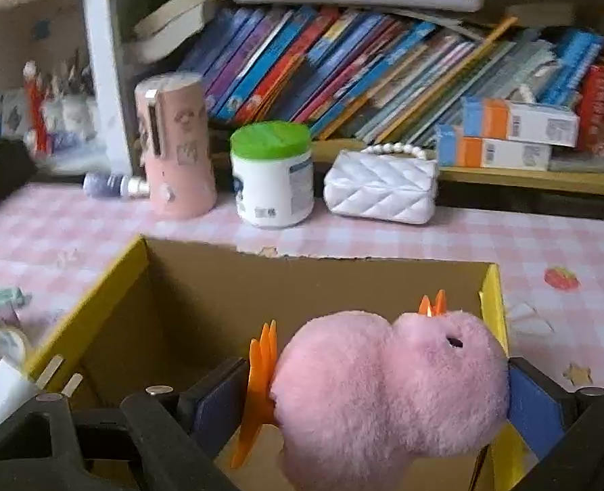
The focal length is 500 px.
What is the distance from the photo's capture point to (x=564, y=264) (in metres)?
0.480

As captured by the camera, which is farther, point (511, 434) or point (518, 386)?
point (511, 434)

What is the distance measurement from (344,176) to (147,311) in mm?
287

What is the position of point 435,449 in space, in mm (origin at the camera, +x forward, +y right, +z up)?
(115, 32, -51)

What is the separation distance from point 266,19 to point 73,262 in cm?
39.1

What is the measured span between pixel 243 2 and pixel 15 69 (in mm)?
616

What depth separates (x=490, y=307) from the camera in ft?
0.860

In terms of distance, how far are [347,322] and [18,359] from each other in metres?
0.373

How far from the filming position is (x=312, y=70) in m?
0.647

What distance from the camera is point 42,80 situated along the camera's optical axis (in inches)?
33.58

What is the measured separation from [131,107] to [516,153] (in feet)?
1.701

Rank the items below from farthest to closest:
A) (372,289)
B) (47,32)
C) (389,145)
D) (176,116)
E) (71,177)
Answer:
1. (47,32)
2. (71,177)
3. (389,145)
4. (176,116)
5. (372,289)

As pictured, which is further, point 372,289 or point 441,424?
point 372,289

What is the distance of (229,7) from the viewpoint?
2.096 ft

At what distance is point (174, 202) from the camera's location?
596mm

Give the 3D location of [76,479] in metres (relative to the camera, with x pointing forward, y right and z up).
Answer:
(0.062, -0.034, -0.033)

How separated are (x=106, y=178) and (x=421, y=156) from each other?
16.75 inches

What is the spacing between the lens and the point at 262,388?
0.124 metres

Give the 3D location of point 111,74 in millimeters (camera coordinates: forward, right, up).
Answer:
(616, -259, 224)

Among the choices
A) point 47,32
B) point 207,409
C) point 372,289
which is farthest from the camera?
point 47,32

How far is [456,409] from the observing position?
114 mm

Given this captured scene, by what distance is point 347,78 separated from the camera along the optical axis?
64.0cm

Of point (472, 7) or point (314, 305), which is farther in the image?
point (472, 7)
